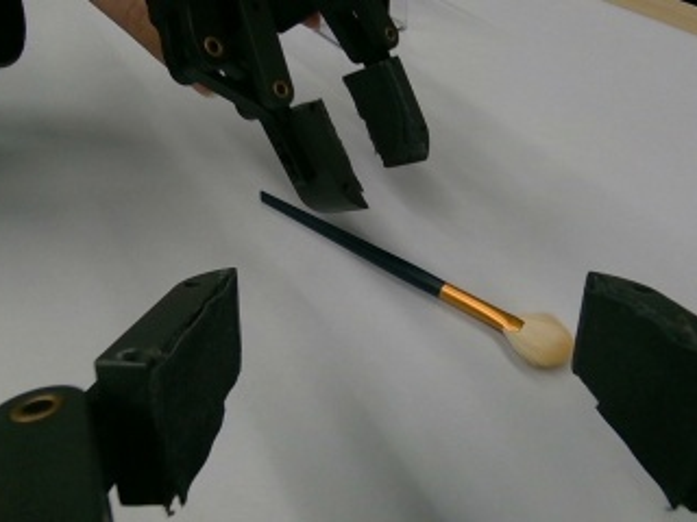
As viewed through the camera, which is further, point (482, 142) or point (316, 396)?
point (482, 142)

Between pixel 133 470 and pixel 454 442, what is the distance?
0.120 meters

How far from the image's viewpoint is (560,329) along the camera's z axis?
18.1cm

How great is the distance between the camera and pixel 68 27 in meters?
0.387

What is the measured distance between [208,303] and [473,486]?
0.384 ft

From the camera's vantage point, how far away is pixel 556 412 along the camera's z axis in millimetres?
166

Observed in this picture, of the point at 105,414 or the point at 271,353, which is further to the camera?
the point at 271,353

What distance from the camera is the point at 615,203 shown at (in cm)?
22.7

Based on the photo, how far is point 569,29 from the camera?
0.337 m

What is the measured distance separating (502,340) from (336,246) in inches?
3.34

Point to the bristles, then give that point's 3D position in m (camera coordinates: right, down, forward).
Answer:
[539, 338], at (0.073, 0.030, 0.178)

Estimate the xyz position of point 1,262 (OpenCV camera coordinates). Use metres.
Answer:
(-0.168, 0.001, 0.231)

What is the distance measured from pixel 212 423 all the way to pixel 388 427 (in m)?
0.098

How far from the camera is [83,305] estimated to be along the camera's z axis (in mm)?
212

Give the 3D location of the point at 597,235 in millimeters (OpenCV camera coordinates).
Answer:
(115, -12, 215)

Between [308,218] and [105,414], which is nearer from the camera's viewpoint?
[105,414]

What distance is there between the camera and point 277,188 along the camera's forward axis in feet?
0.821

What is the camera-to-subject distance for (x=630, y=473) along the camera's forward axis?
151mm
